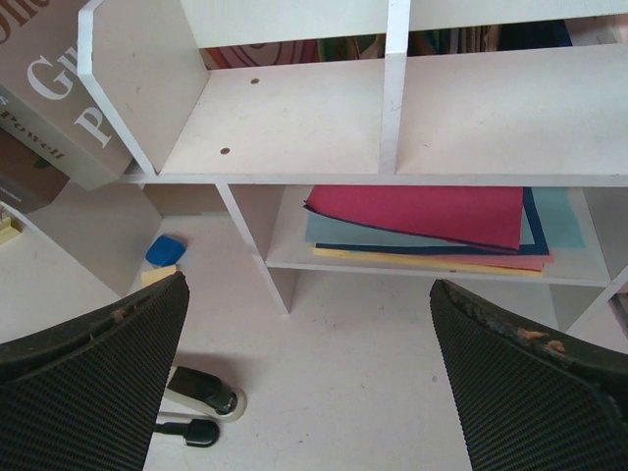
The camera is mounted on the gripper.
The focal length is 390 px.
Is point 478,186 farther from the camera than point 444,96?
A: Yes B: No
A
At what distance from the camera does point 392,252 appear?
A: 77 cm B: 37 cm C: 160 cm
B
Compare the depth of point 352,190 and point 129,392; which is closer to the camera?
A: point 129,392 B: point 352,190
A
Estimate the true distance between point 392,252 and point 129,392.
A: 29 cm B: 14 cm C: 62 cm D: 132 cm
A
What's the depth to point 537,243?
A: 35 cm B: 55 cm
A
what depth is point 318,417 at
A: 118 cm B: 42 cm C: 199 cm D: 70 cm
B
